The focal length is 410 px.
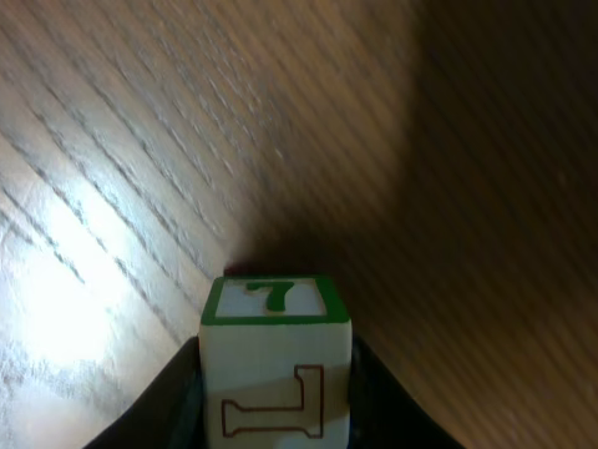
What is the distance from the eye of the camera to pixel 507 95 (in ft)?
0.34

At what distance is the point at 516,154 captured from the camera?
0.11 m

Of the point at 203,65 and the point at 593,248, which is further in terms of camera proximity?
the point at 593,248

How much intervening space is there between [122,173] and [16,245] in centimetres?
3.4

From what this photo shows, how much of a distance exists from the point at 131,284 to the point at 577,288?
0.402ft

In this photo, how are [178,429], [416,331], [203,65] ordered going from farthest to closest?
[416,331] → [203,65] → [178,429]

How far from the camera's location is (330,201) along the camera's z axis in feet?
0.34

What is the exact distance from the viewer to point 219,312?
84 mm

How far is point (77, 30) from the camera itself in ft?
0.29

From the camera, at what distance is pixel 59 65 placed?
0.297ft

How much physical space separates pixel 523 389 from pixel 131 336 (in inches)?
4.50

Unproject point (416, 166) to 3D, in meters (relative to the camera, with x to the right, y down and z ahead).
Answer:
(0.030, -0.015, 0.105)

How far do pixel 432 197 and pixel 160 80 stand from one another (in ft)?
0.24

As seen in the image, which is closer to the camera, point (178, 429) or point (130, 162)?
point (178, 429)

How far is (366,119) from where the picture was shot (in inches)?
3.98

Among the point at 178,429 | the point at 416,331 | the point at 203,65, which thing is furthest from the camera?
the point at 416,331

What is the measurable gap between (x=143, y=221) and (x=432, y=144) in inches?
2.98

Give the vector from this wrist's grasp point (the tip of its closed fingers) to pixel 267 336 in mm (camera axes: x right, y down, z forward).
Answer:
(1, -13, -16)

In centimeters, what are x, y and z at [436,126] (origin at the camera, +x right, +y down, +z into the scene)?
(3.4, -2.4, 10.3)

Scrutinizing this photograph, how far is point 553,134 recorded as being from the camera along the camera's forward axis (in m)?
0.11

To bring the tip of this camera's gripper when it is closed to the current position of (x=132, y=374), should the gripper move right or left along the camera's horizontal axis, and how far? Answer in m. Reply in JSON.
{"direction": "left", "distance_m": 0.039}

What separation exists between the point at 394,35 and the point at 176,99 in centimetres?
5.4

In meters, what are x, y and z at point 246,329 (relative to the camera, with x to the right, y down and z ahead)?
(-0.010, 0.020, 0.078)

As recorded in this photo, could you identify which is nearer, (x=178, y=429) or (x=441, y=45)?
(x=178, y=429)

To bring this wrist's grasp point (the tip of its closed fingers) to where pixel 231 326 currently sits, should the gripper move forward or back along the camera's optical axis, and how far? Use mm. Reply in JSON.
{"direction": "back", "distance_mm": 17}

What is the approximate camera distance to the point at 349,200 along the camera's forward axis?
0.345 feet

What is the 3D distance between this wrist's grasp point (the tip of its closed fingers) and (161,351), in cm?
3.4
